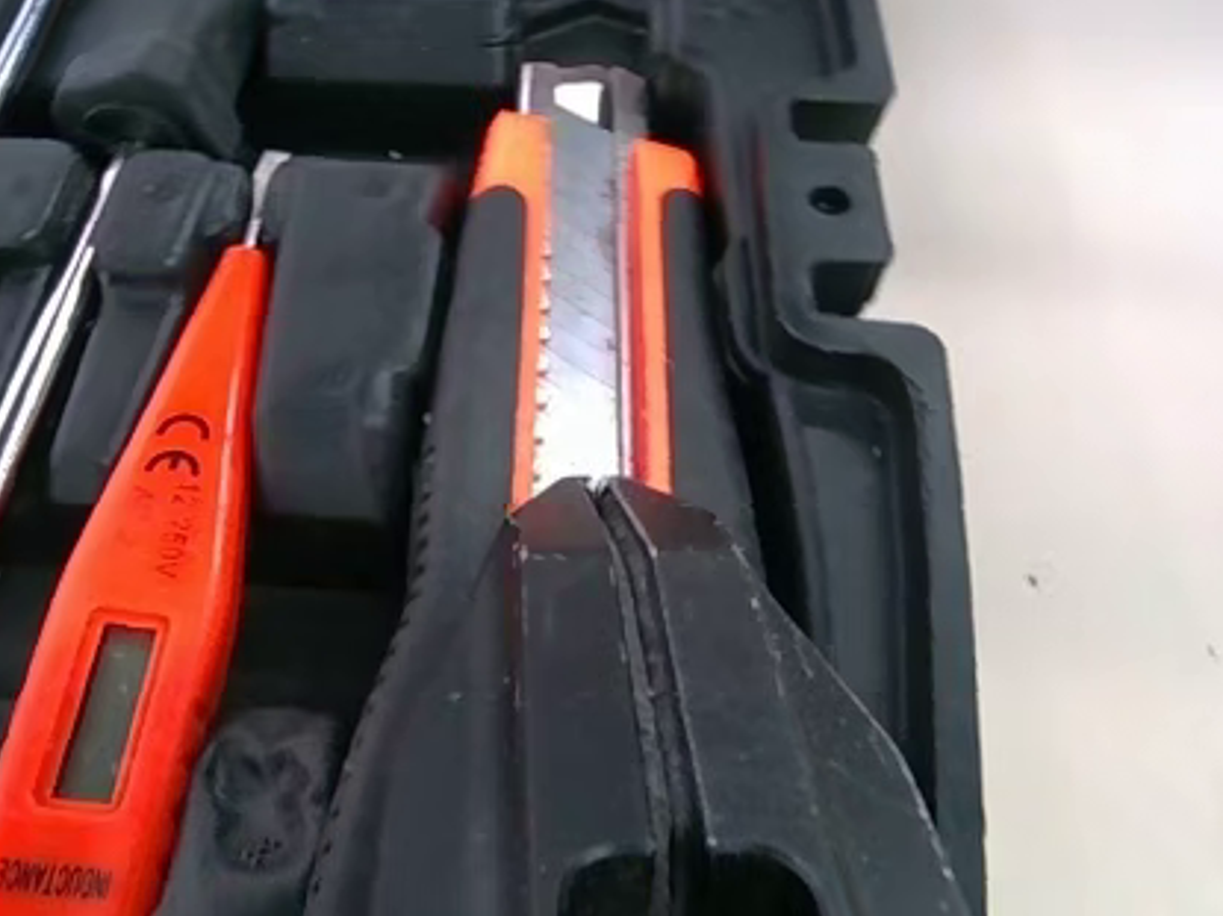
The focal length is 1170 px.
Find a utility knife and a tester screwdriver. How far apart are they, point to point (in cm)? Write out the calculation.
Utility knife: at (579, 281), depth ≈ 12.9 cm
Tester screwdriver: at (107, 752), depth ≈ 10.5 cm
Difference across the image ≈ 6.4 cm
Depth difference = 12.9 - 10.5 = 2.4 cm
Straight-line distance = sqrt(difference across the image^2 + depth difference^2) = sqrt(6.4^2 + 2.4^2) = 6.8 cm
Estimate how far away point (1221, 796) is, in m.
0.122
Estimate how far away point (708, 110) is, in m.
0.148
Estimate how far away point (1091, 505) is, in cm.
14.3
